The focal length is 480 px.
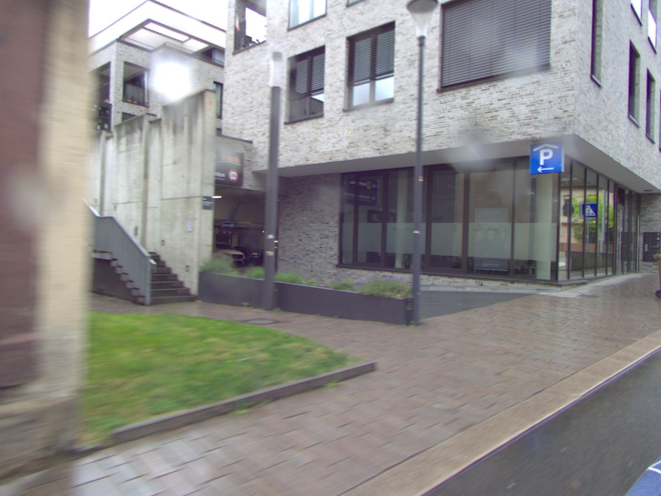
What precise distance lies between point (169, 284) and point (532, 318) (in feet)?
27.3

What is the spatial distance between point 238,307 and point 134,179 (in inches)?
274

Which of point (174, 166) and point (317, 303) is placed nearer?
point (317, 303)

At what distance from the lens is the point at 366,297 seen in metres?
8.24

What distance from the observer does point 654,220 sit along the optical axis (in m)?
22.3

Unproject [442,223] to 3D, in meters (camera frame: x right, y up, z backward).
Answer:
(5.83, 1.26, -26.03)

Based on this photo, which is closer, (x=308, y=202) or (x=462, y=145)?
(x=462, y=145)

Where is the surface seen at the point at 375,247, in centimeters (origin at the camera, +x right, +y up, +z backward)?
(229, 7, -2545)

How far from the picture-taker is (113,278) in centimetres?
1251

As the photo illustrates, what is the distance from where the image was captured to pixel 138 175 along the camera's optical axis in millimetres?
14388

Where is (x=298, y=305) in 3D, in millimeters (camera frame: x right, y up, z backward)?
(-634, -1079, -9333)

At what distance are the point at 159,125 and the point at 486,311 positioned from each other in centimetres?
1031

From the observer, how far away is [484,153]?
14.3 meters

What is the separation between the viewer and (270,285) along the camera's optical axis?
31.3ft

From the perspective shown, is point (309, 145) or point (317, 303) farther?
point (309, 145)

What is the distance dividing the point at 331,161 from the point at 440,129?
4130 mm

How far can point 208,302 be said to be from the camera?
11105 millimetres

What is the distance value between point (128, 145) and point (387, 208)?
10.9 meters

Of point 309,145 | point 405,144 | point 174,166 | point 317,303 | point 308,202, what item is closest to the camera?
point 317,303

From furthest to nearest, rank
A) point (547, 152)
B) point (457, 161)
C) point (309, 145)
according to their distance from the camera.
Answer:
point (309, 145) → point (457, 161) → point (547, 152)

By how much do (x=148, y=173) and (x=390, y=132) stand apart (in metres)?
7.48

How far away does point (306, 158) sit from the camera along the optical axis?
1649 centimetres

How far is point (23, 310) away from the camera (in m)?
6.66
